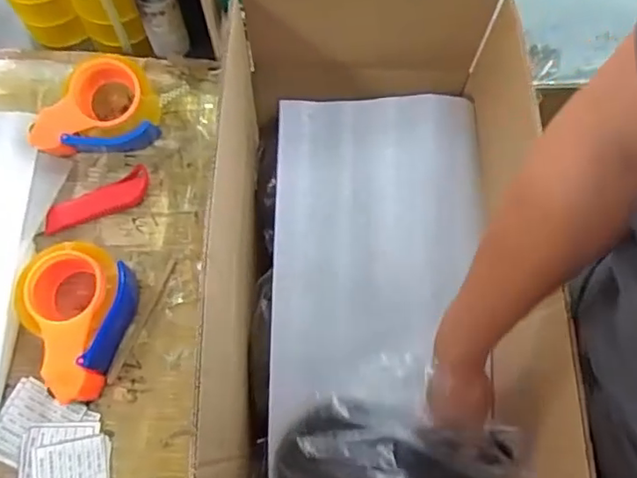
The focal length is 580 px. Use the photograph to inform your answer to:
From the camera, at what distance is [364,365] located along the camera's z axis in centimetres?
74.5

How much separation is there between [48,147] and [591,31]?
2.543 feet

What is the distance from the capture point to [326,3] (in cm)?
65.2

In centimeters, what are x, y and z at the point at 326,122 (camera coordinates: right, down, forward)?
(1.0, -15.3, 76.0)

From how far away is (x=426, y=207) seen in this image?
770 millimetres

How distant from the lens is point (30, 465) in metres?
0.582

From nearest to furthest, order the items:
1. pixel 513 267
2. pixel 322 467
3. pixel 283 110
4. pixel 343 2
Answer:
1. pixel 513 267
2. pixel 322 467
3. pixel 343 2
4. pixel 283 110

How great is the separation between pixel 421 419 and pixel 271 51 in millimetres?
486

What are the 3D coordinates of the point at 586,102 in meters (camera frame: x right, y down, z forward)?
(0.166, -0.085, 0.358)

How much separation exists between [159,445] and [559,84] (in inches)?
28.40

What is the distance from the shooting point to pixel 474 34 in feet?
2.236

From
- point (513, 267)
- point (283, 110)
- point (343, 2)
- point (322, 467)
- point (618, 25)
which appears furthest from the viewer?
point (618, 25)

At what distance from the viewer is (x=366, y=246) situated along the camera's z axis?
2.547ft

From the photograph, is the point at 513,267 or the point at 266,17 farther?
the point at 266,17

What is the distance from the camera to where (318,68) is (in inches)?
30.49

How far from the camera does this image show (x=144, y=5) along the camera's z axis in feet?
2.281

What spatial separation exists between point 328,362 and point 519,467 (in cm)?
25.7

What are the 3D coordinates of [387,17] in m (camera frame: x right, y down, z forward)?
(0.080, -0.256, 0.668)

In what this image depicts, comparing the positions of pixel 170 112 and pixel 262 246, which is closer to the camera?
pixel 170 112

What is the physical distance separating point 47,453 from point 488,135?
634 millimetres

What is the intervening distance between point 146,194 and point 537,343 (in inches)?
18.35

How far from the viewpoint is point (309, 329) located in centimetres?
75.5

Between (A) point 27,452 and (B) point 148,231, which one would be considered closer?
(A) point 27,452
